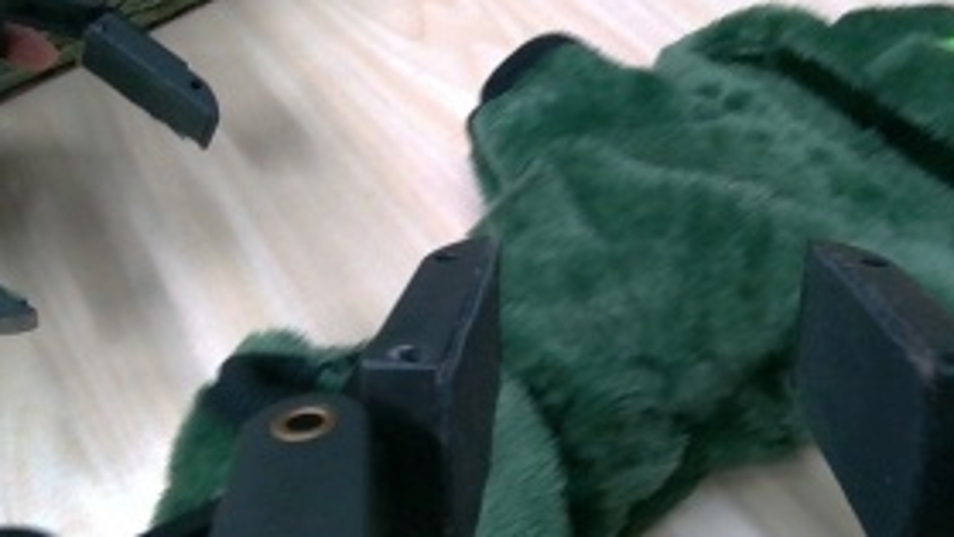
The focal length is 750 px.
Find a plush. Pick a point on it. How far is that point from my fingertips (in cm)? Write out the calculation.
Where the fingertips would meet: at (635, 282), depth: about 11.2 cm
Plush: at (856, 128), depth: about 19.6 cm
Ahead = object depth - fingertip depth = 19.6 - 11.2 = 8.4 cm
Right of the fingertips: about 6.5 cm
Down from the fingertips: about -3.6 cm
Distance = sqrt(ahead^2 + right^2 + down^2) = sqrt(8.4^2 + 6.5^2 + (-3.6)^2) = 11.2 cm
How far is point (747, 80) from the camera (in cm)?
20.6
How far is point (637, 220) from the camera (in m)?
0.165
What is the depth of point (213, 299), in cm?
22.7
